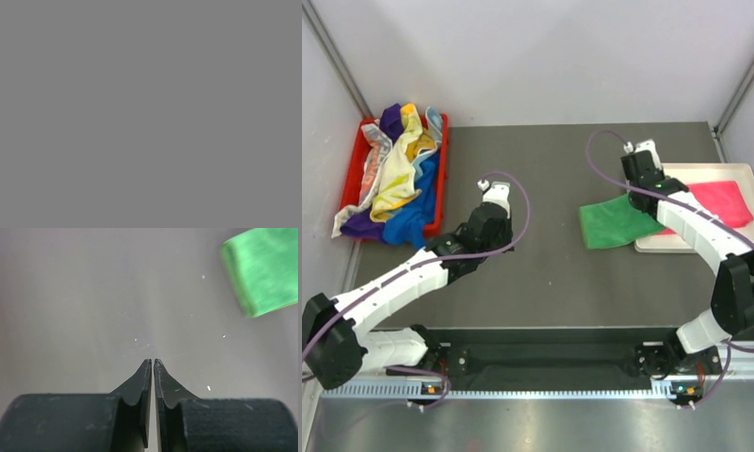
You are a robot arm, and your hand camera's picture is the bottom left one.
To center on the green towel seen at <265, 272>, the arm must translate right.
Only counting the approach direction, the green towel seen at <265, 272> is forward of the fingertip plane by 8 in.
